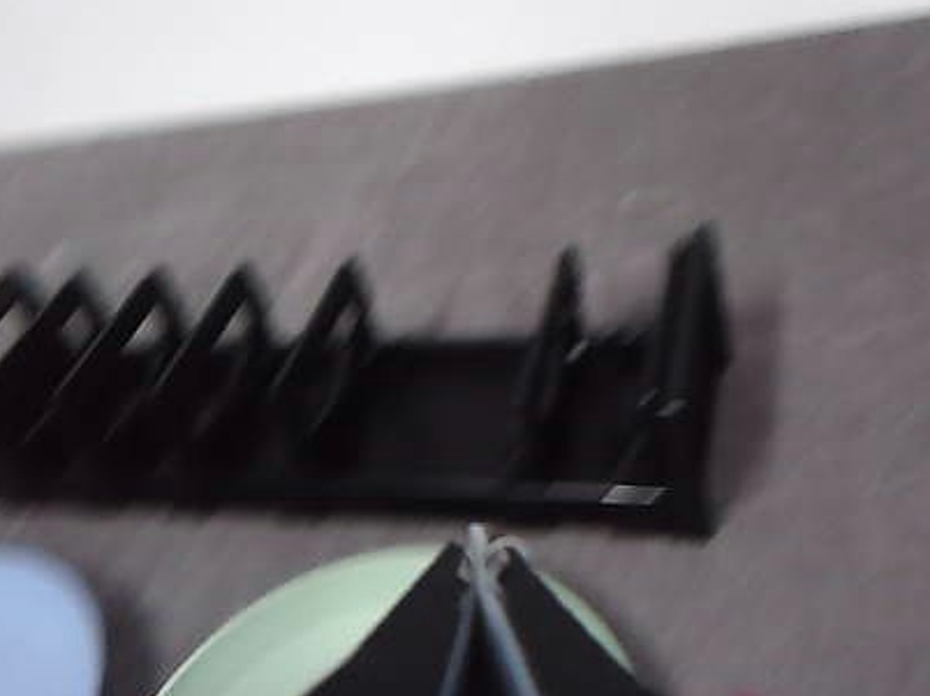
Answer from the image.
Checking alignment with the green plate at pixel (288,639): does the arm go left or right?

Left

find the forward offset of the green plate from the fingertips along the tool axis
Round it.

0.25 m

